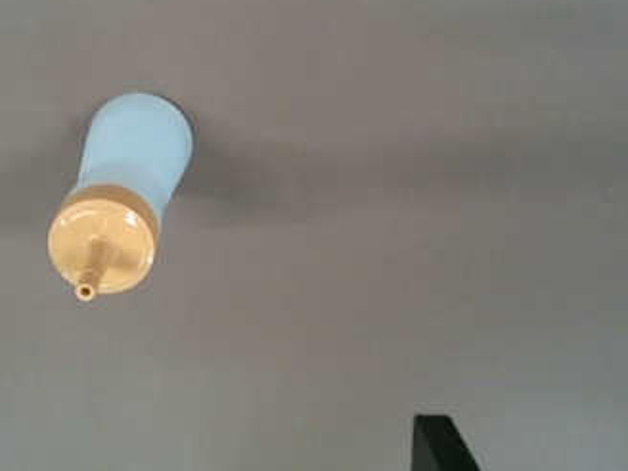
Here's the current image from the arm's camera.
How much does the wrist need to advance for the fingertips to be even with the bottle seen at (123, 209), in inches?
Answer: 7.8
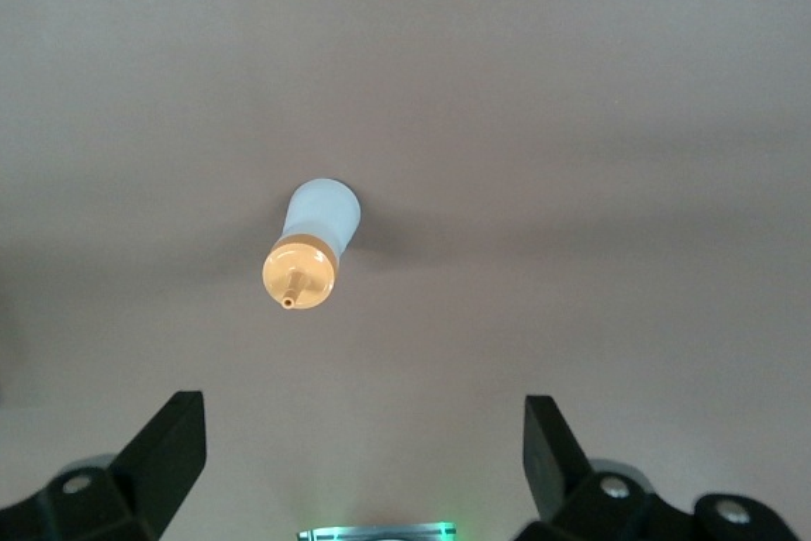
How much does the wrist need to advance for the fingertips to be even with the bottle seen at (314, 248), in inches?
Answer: 9.1
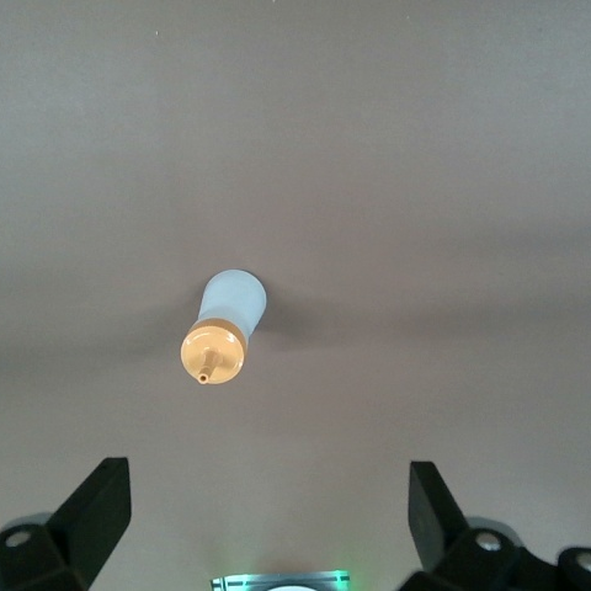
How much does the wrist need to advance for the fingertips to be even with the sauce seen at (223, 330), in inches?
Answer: 9.0
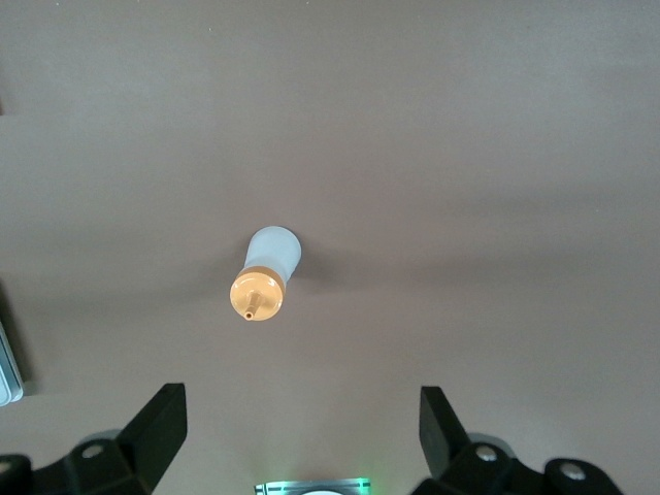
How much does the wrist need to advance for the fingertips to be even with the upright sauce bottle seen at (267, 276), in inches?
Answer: 9.1
